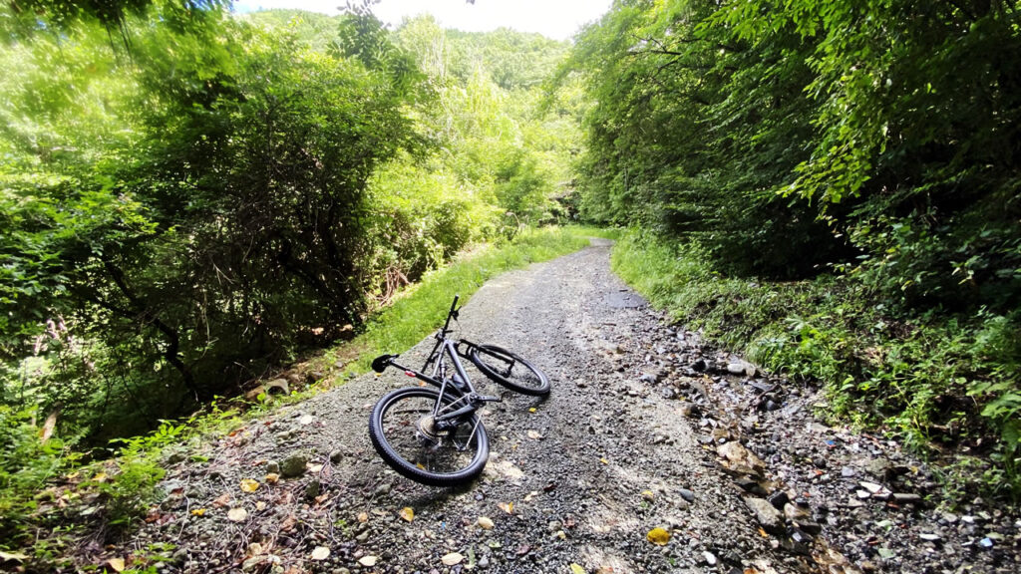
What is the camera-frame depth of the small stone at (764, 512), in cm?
273.5
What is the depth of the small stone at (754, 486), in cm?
304.3
